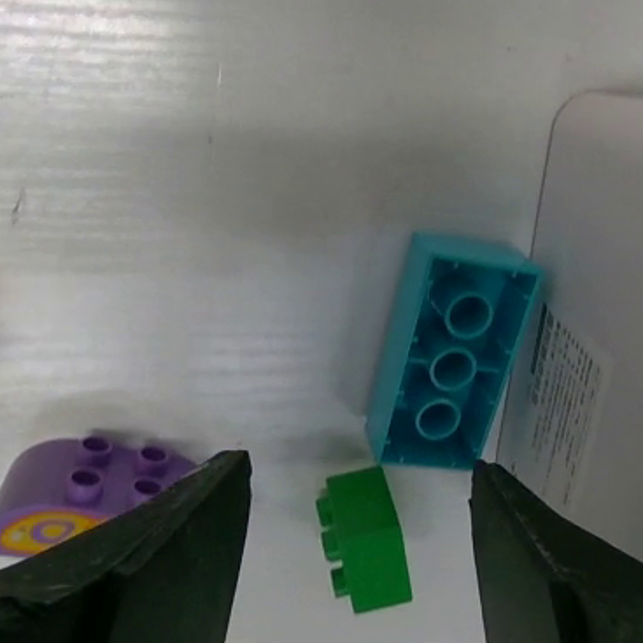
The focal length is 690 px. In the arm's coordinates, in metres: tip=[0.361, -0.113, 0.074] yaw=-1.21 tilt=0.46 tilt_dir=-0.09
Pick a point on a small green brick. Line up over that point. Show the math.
Small green brick: pixel (361, 537)
Going straight down, the gripper lands at: (320, 359)
Error right in the picture ≈ 0.007 m
Error up in the picture ≈ -0.044 m
Picture right, in the arm's axes = (cos(yaw), sin(yaw)) = (cos(-1.21), sin(-1.21)) = (0.353, -0.936)
Picture up, in the arm's axes = (-sin(yaw), cos(yaw)) = (0.936, 0.353)
Move = error right * picture right + error up * picture up = 0.007 * (0.353, -0.936) + (-0.044) * (0.936, 0.353) = (-0.039, -0.022) m
Target = tip + move = (0.361, -0.113) + (-0.039, -0.022) = (0.322, -0.135) m
Distance to move = sqrt((-0.039)^2 + (-0.022)^2) = 0.045 m
Lined up to begin with (within 0.02 m)? 0.045 >= 0.02, so no
